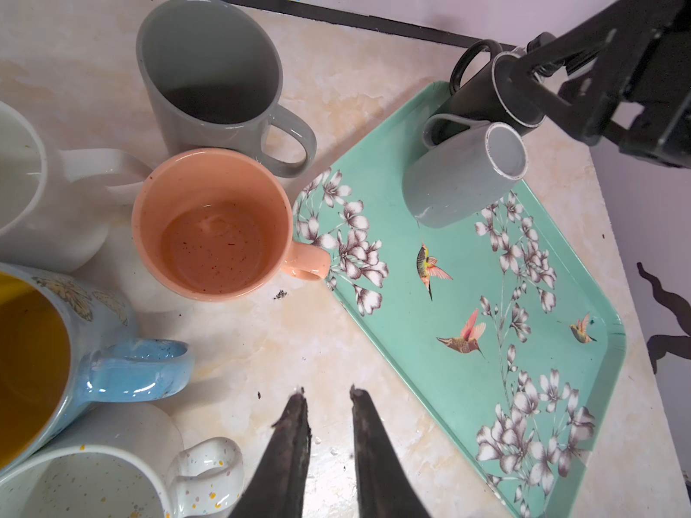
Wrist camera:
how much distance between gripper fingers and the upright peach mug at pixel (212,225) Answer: 19.8 cm
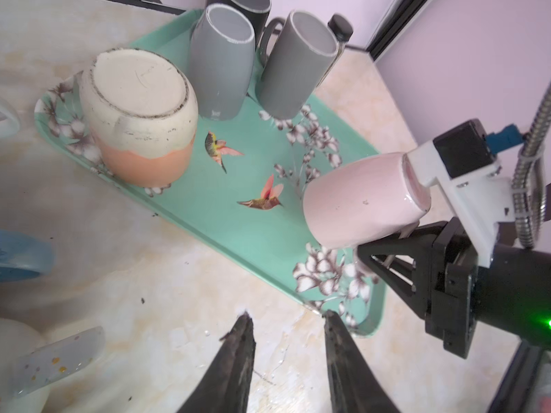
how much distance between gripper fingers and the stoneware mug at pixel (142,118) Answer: 17.2 cm
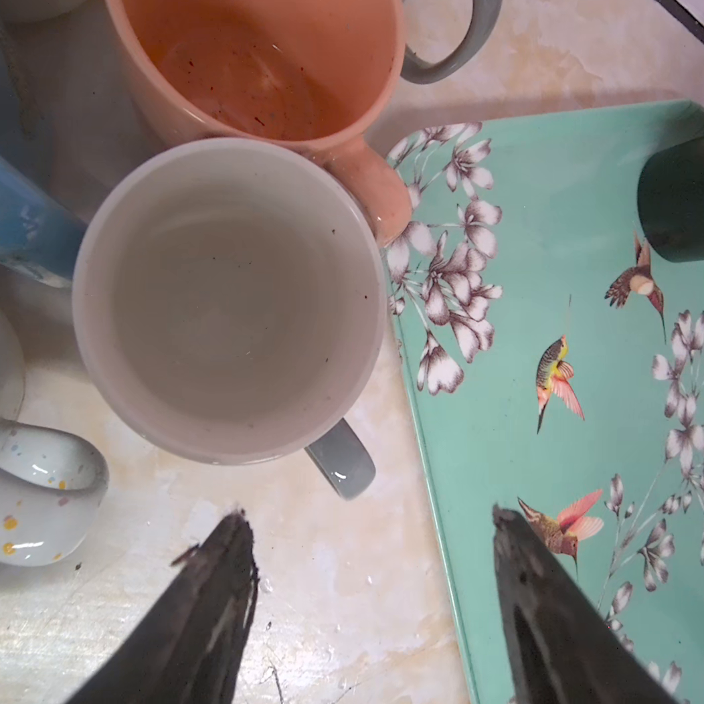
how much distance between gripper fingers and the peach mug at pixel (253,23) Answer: 19.4 cm
